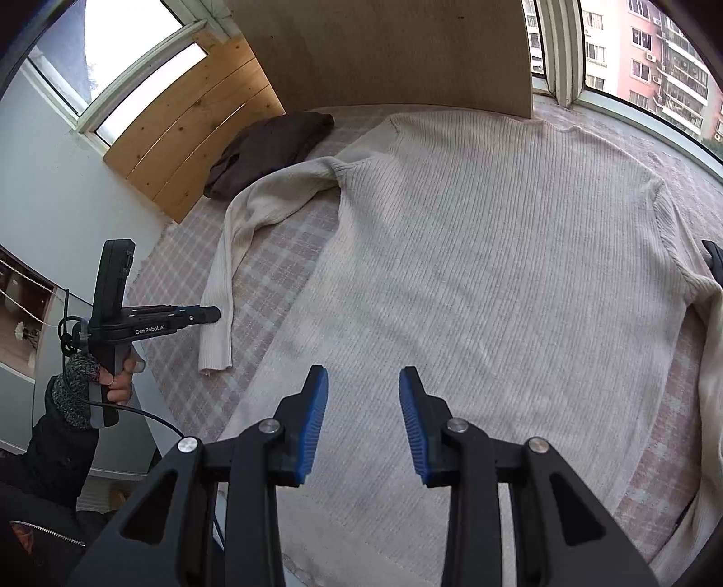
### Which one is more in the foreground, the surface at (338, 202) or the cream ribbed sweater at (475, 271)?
cream ribbed sweater at (475, 271)

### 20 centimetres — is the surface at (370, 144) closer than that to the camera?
Nope

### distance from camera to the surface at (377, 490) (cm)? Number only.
17.7

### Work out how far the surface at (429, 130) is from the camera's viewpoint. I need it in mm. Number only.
327

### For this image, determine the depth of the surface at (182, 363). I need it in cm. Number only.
32.2

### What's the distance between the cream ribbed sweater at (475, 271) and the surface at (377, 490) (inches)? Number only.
7.7

